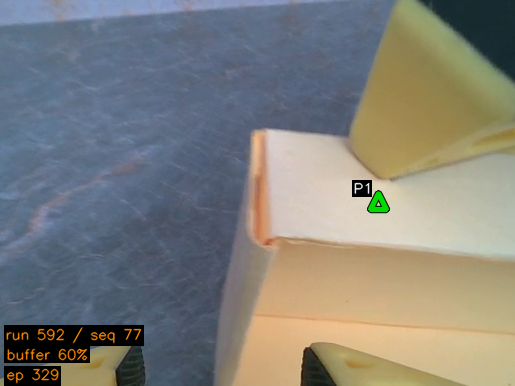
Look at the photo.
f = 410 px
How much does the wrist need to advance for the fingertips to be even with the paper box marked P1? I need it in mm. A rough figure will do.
22 millimeters.
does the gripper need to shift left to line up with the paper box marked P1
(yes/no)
No.
